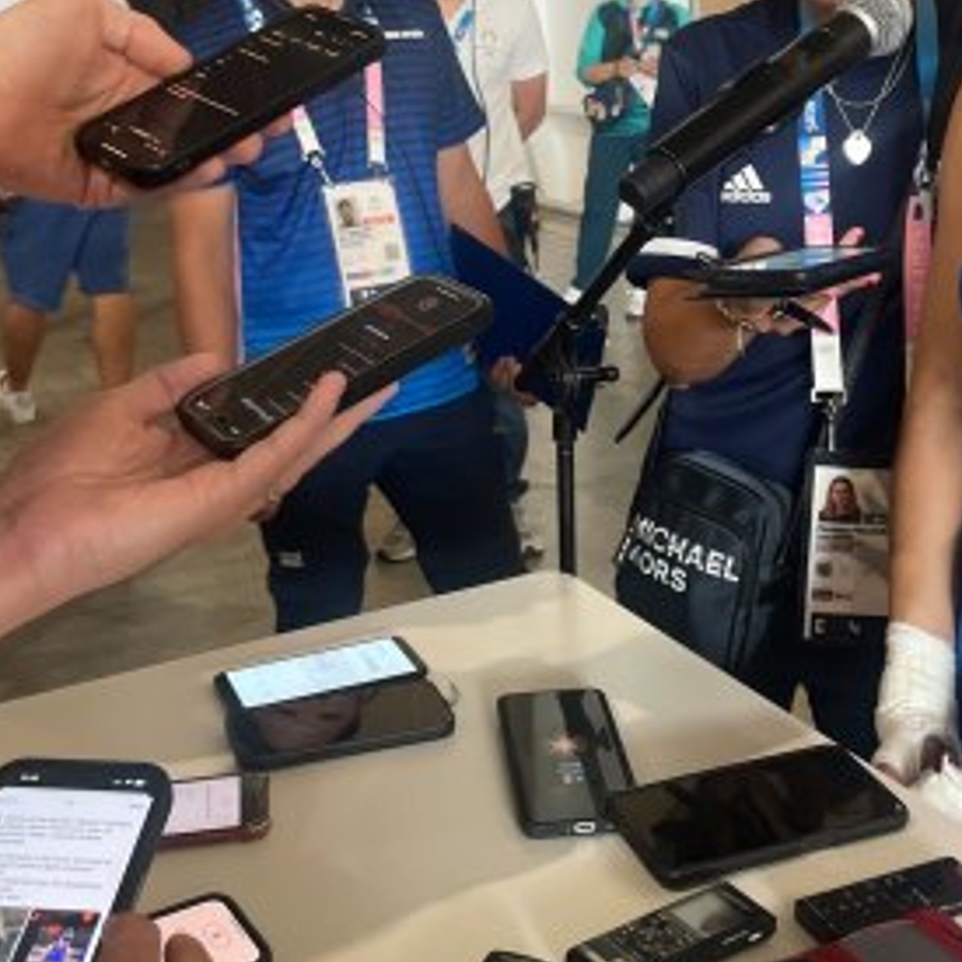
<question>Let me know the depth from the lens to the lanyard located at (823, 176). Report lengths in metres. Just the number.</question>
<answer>1.560</answer>
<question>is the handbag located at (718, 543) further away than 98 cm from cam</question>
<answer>Yes.</answer>
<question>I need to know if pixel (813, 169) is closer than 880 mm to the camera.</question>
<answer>No.</answer>
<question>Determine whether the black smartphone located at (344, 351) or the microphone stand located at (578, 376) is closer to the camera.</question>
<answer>black smartphone</answer>
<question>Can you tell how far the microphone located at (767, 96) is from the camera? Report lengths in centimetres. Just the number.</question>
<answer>125.9</answer>
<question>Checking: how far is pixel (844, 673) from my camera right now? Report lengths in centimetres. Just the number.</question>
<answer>158.8</answer>
